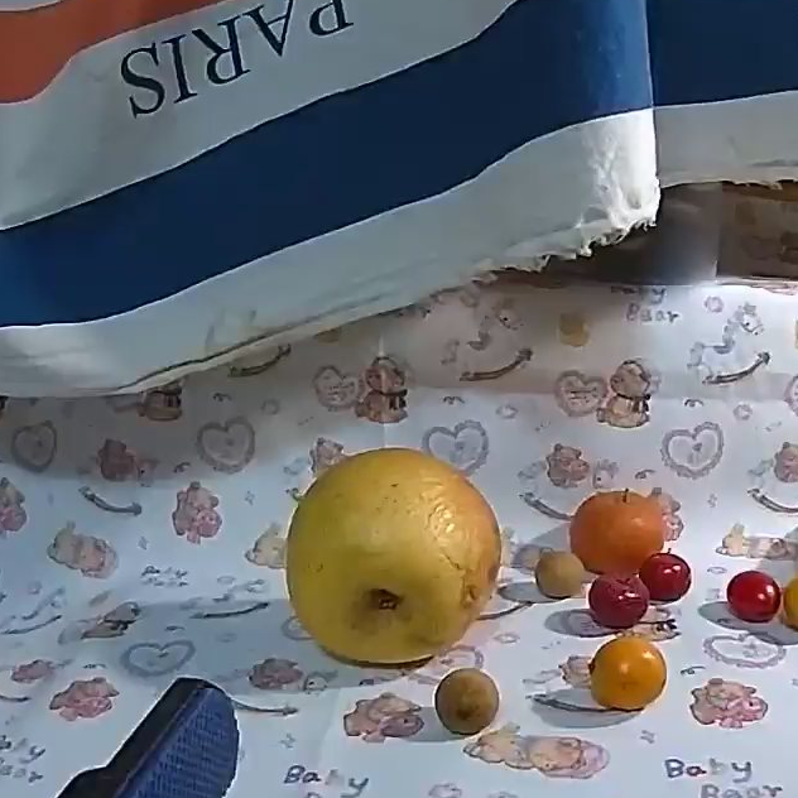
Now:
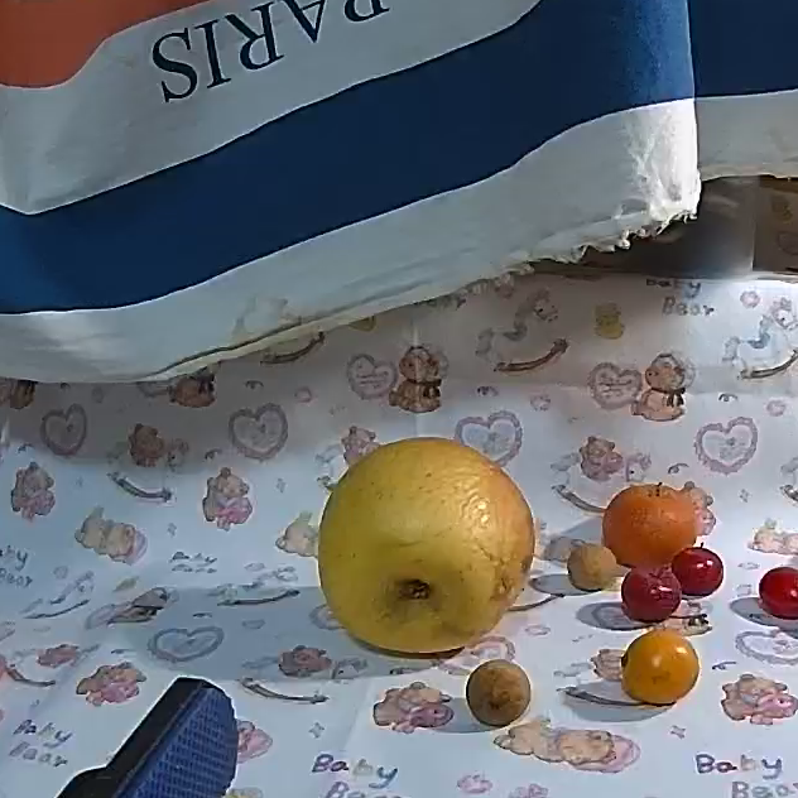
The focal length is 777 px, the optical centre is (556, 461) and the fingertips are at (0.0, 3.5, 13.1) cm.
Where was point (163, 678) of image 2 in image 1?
[143, 689]
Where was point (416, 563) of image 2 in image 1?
[383, 573]
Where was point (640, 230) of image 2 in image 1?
[602, 238]
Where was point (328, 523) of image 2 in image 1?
[297, 535]
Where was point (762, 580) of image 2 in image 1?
[729, 584]
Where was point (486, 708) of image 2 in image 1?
[455, 717]
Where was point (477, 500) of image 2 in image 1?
[443, 510]
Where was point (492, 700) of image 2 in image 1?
[461, 709]
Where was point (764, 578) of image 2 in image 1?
[732, 582]
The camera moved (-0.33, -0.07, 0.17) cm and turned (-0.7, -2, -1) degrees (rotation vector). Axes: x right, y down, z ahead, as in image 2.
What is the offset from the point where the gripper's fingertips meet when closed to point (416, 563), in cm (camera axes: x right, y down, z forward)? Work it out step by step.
In image 1: (383, 573)
Lens distortion: small
Corrected for the turn = (383, 573) rotated by (0.7, 2, 1) degrees = (410, 560)
Parallax in x = 410 - 416 = -6 px, too small to triangulate
Estimated depth ≈ 28.4 cm
Right of the camera = (x - centre x) · depth / focal length = (416 - 556) · 28.4 / 777 = -5.1 cm
Down from the camera = (y - centre y) · depth / focal length = (563 - 461) · 28.4 / 777 = 3.7 cm
Offset = (right, down, depth) - fingertips = (-5.1, 3.7, 28.4) - (0.0, 3.5, 13.1) = (-5.1, 0.2, 15.3) cm
Is that point where the fingertips would close? no
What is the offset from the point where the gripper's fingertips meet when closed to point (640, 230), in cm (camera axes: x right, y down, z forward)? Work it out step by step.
In image 1: (602, 238)
Lens distortion: small
Corrected for the turn = (602, 238) rotated by (0.7, 2, 1) degrees = (633, 228)
Parallax in x = 633 - 640 = -7 px, too small to triangulate
Estimated depth ≈ 30.0 cm
Right of the camera ≈ 3.4 cm
Down from the camera ≈ -9.2 cm
Offset = (right, down, depth) - fingertips = (3.4, -9.2, 30.0) - (0.0, 3.5, 13.1) = (3.4, -12.7, 16.9) cm
Is that point where the fingertips would close? no
